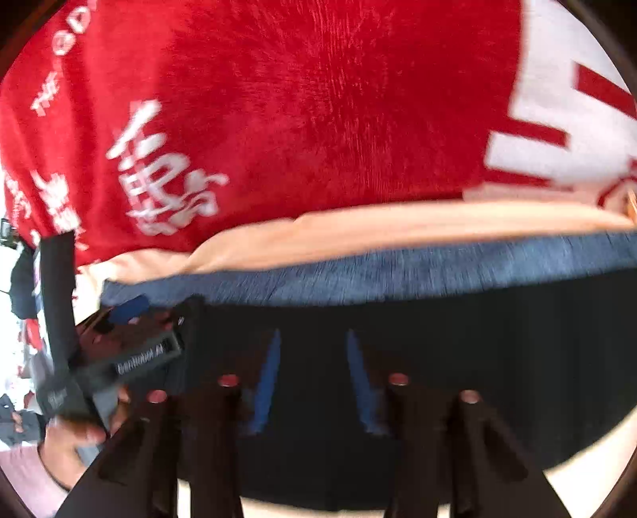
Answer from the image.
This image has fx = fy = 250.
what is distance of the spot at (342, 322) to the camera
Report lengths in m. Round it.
0.17

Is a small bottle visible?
No

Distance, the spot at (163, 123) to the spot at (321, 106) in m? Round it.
0.11

